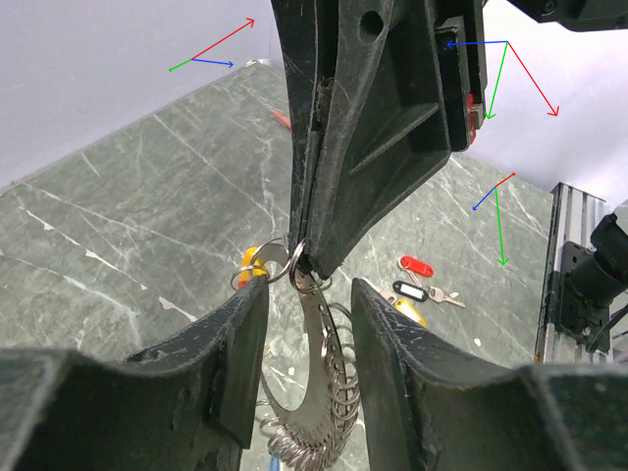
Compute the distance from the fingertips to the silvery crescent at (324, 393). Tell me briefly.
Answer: The fingertips are 4.0 centimeters from the silvery crescent at (324, 393).
